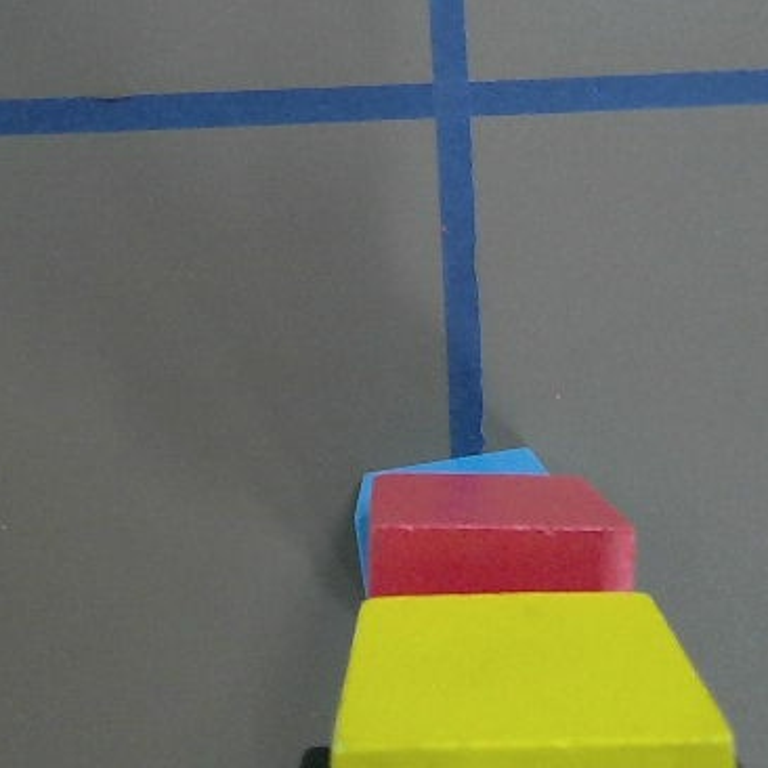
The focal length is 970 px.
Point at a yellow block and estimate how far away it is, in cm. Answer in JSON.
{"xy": [471, 678], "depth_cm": 13.8}
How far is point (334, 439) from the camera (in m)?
0.274
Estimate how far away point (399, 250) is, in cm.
27.4
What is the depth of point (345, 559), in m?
0.274
